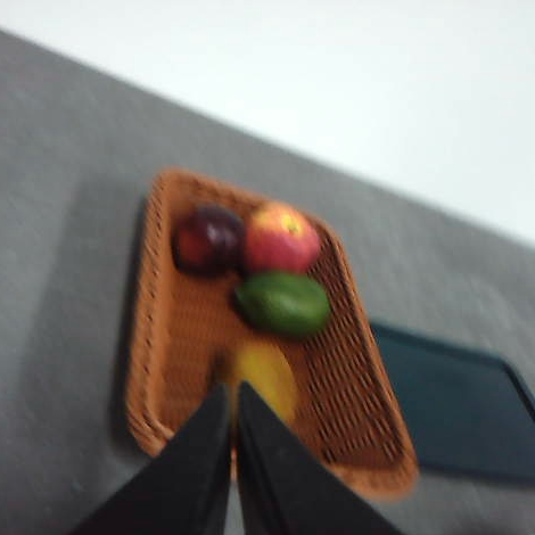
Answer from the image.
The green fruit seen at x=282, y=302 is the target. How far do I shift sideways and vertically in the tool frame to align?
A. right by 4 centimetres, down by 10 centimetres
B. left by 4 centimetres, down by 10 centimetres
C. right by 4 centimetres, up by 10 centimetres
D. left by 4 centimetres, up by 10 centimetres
A.
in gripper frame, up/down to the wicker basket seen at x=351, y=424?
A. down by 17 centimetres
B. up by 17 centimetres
A.
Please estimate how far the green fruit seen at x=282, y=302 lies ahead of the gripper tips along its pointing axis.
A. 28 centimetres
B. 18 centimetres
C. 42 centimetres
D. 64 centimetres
A.
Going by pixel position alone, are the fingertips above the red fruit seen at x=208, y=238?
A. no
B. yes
A.
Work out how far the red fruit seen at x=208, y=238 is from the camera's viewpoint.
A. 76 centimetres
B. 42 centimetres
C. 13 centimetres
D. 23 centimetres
B.
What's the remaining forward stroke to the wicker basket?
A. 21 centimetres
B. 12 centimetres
A.
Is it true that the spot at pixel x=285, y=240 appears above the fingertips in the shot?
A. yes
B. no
A.
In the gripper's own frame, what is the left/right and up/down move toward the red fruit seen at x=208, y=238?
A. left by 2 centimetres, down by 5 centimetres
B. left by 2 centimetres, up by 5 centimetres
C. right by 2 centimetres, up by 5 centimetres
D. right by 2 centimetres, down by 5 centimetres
A.
